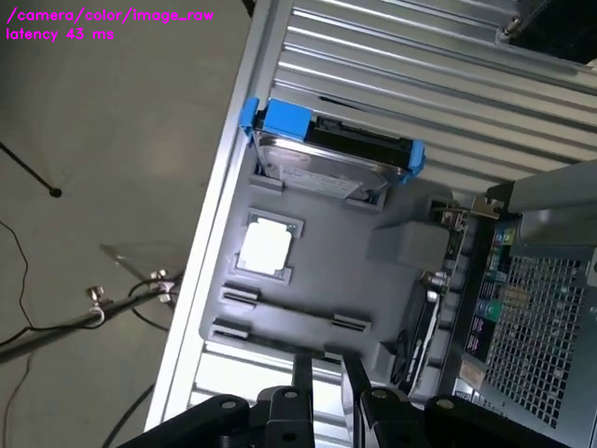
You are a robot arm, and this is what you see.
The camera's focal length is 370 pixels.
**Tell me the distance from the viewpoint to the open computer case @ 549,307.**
263 mm

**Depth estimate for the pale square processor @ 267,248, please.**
351 mm

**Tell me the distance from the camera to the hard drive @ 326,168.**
249 mm

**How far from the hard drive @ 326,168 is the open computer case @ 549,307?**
191 mm

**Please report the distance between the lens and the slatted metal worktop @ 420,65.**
388 mm

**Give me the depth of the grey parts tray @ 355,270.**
367 mm

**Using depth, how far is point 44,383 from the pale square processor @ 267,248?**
1254 mm

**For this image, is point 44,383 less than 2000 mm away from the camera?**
Yes

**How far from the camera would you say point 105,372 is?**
1187 mm

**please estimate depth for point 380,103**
384 mm

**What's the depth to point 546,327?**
261 mm

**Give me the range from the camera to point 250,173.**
332 mm

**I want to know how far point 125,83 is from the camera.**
1246 mm

